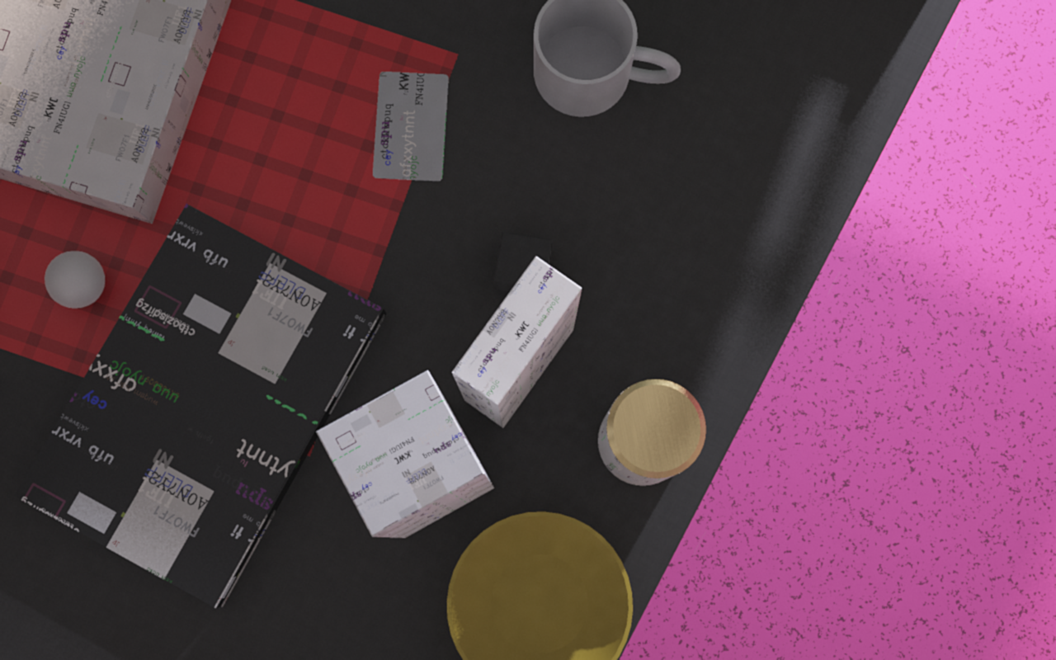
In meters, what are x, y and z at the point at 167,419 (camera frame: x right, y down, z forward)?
(-0.265, 0.066, 0.995)

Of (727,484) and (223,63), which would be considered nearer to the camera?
(223,63)

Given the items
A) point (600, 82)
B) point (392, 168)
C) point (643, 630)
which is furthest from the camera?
point (643, 630)

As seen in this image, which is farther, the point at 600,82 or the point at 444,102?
the point at 444,102

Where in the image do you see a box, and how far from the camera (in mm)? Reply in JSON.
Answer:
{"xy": [405, 459], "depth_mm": 799}

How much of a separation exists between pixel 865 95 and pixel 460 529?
460 mm

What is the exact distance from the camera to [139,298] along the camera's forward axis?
100.9cm

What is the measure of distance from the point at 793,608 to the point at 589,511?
0.71 meters

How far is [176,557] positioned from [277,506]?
0.08m

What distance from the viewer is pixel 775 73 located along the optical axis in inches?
41.78

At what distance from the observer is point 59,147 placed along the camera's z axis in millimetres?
999

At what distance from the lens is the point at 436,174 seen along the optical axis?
41.23 inches

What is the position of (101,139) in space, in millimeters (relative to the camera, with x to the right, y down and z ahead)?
(-316, -141, 1000)

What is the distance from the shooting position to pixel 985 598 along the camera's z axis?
1630 mm

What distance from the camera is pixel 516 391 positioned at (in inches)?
35.71

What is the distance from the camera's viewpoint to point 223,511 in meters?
0.98

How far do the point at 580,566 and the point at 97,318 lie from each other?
41.1cm

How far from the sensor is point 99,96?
1005 millimetres
